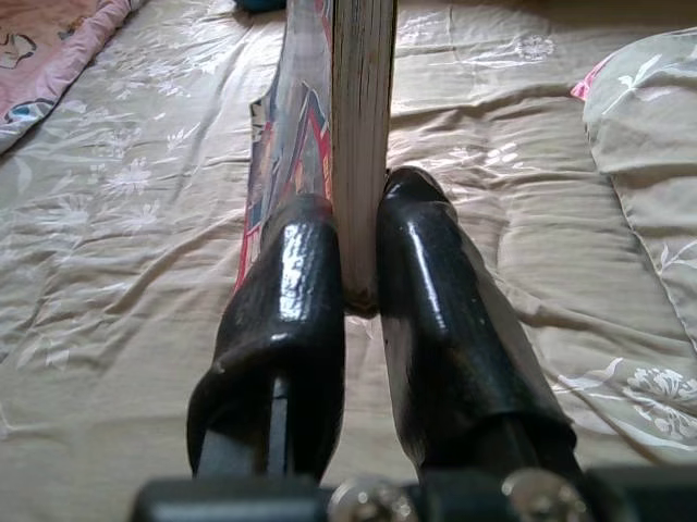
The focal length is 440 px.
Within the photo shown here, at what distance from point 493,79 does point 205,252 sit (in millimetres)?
504

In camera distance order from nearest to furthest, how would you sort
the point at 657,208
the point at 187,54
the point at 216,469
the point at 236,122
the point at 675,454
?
the point at 216,469 → the point at 675,454 → the point at 657,208 → the point at 236,122 → the point at 187,54

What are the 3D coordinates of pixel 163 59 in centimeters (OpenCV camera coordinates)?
(-38.1, -41.8, 91.5)

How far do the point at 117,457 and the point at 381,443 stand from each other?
24.6cm

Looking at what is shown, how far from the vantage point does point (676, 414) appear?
33.4cm

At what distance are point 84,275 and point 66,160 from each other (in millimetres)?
290

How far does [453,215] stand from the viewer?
76 mm

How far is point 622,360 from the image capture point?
371mm

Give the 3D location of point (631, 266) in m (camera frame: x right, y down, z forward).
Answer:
(0.286, 0.010, 0.432)

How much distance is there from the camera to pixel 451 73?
706mm

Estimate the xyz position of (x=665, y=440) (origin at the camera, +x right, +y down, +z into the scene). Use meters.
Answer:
(0.240, 0.137, 0.324)

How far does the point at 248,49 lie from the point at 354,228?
0.920 meters

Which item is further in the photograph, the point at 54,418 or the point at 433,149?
the point at 433,149

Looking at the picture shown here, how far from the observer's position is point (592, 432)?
340 millimetres

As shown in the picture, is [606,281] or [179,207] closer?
[606,281]

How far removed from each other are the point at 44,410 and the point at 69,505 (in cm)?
10.8

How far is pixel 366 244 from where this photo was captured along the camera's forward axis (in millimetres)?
81

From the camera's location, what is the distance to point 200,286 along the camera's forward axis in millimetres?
514

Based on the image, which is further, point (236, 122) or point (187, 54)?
point (187, 54)

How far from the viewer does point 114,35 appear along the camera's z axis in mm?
1024

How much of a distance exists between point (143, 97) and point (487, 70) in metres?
0.628

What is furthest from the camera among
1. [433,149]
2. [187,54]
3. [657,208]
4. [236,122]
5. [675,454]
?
[187,54]

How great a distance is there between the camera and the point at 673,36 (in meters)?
0.491
